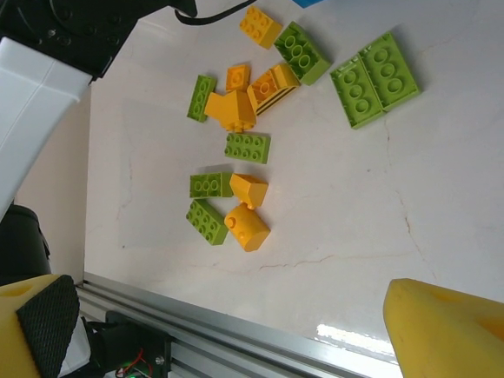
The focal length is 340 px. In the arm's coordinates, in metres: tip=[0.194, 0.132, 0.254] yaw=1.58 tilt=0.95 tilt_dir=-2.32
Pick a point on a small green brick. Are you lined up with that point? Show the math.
Small green brick: pixel (246, 147)
Spot straight below the gripper: (451, 241)
Error right in the picture ≈ -0.206 m
Error up in the picture ≈ 0.101 m
Picture right, in the arm's axes = (cos(yaw), sin(yaw)) = (cos(1.58), sin(1.58)) = (-0.009, 1.000)
Picture up, in the arm's axes = (-sin(yaw), cos(yaw)) = (-1.000, -0.009)
Move = error right * picture right + error up * picture up = -0.206 * (-0.009, 1.000) + 0.101 * (-1.000, -0.009) = (-0.099, -0.207) m
Goal = tip + move = (0.194, 0.132) + (-0.099, -0.207) = (0.095, -0.075) m
Length of the move = sqrt((-0.099)^2 + (-0.207)^2) = 0.229 m
Lined up (within 0.02 m)? 0.229 >= 0.02, so no
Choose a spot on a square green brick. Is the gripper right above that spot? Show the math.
Square green brick: pixel (205, 186)
Spot straight below the gripper: (451, 241)
Error right in the picture ≈ -0.270 m
Error up in the picture ≈ 0.056 m
Picture right, in the arm's axes = (cos(yaw), sin(yaw)) = (cos(1.58), sin(1.58)) = (-0.009, 1.000)
Picture up, in the arm's axes = (-sin(yaw), cos(yaw)) = (-1.000, -0.009)
Move = error right * picture right + error up * picture up = -0.270 * (-0.009, 1.000) + 0.056 * (-1.000, -0.009) = (-0.054, -0.271) m
Goal = tip + move = (0.194, 0.132) + (-0.054, -0.271) = (0.140, -0.139) m
Length of the move = sqrt((-0.054)^2 + (-0.271)^2) = 0.276 m
Lined up (within 0.02 m)? 0.276 >= 0.02, so no
